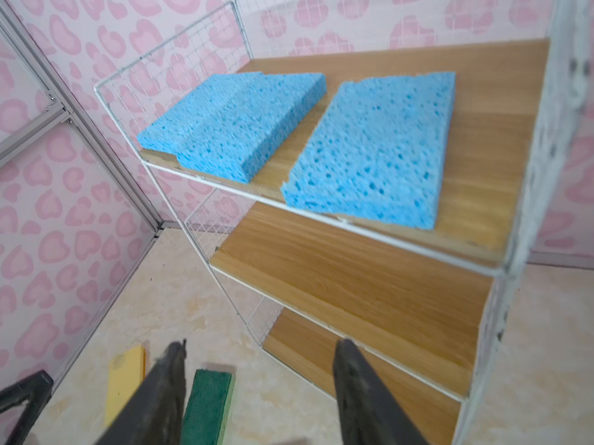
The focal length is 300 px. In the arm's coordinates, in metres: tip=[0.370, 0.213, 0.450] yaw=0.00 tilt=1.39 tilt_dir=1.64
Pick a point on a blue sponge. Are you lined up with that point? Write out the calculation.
Blue sponge: pixel (367, 170)
Spot straight below the gripper: below the image
Error right in the image ≈ 0.057 m
Error up in the image ≈ 0.086 m
Image right, in the arm's axes = (cos(yaw), sin(yaw)) = (cos(0.00), sin(0.00)) = (1.000, 0.000)
Image up, in the arm's axes = (-sin(yaw), cos(yaw)) = (0.000, 1.000)
Move = error right · image right + error up · image up = 0.057 · (1.000, 0.000) + 0.086 · (0.000, 1.000) = (0.057, 0.086) m
New position = tip + move = (0.370, 0.213) + (0.057, 0.086) = (0.427, 0.299) m
Length of the move = √(0.057² + 0.086²) = 0.103 m
Lined up (within 0.02 m)? 0.103 ≥ 0.02, so no
